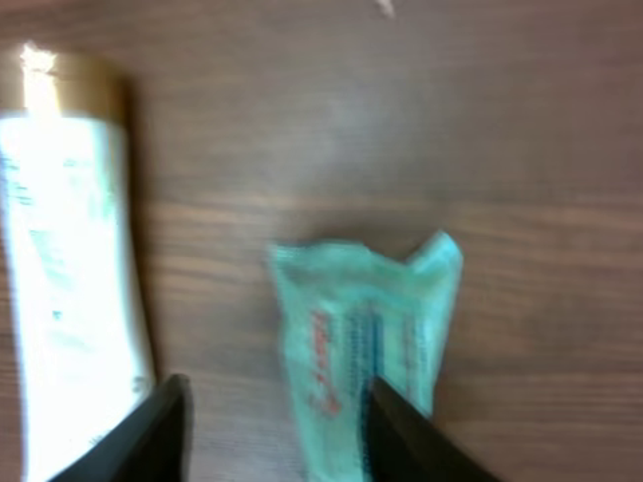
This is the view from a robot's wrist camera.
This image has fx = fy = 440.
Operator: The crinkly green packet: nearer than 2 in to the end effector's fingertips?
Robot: No.
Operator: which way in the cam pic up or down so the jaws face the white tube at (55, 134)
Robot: up
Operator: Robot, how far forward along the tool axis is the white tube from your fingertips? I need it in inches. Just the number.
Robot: 4.1
